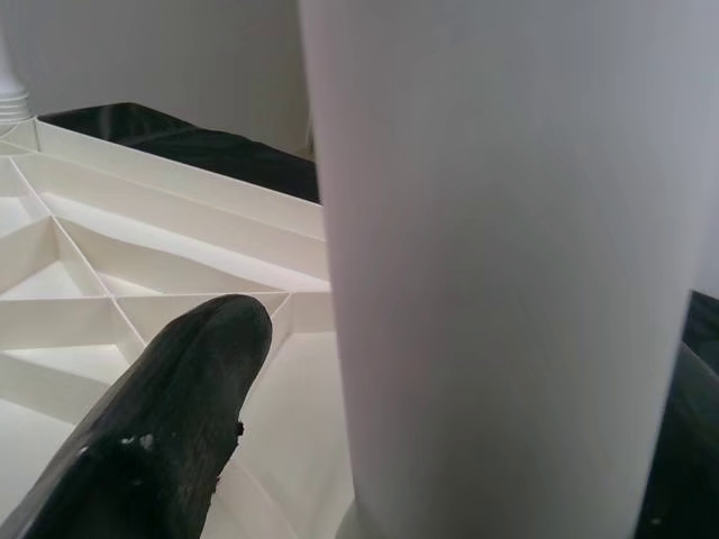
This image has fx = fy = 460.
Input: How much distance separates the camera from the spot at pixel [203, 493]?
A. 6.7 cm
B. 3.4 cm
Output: A. 6.7 cm
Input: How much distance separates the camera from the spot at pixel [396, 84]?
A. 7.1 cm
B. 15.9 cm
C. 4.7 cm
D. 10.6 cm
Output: C. 4.7 cm
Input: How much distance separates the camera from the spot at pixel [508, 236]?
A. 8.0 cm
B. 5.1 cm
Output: B. 5.1 cm
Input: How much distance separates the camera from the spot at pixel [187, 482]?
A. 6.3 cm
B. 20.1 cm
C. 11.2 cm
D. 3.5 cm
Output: A. 6.3 cm
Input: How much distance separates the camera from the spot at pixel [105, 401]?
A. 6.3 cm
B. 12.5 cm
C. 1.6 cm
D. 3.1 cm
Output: A. 6.3 cm
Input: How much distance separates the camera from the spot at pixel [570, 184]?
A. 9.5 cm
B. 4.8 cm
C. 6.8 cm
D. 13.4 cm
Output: B. 4.8 cm
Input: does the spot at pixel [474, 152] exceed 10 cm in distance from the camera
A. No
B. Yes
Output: A. No
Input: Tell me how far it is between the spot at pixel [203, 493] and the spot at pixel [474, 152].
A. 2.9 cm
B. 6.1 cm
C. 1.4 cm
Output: B. 6.1 cm
